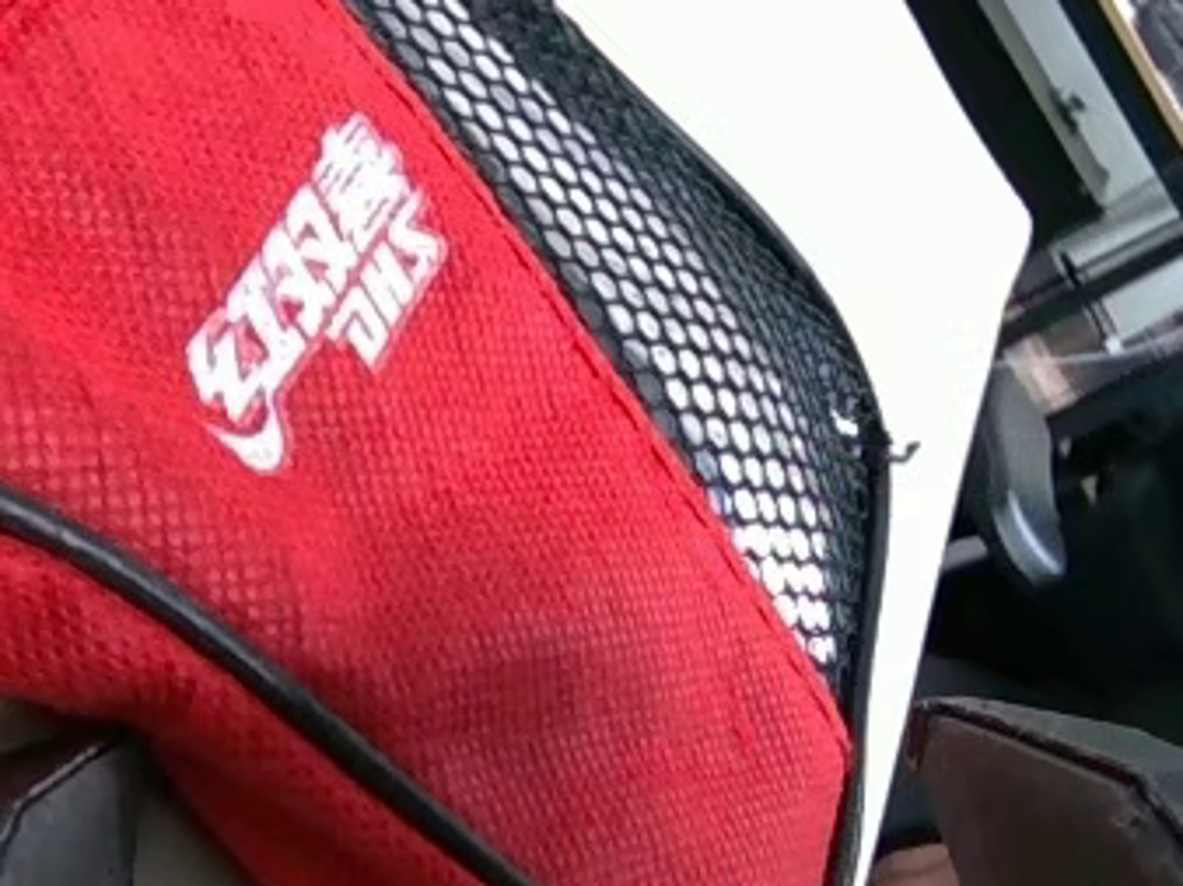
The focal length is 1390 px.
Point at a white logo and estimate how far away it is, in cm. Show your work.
Pixel: (344, 267)
Endpoints: (256, 259), (387, 346)
Span in pixels = sqrt((387 - 256)**2 + (346 - 259)**2) = 157 px
True span ~ 1.4 cm
Depth = focal length * true span / span in pixels = 1390 * 1.4 / 157 = 12.4 cm
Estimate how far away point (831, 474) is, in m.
0.17
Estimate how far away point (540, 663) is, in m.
0.12
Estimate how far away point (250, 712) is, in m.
0.09
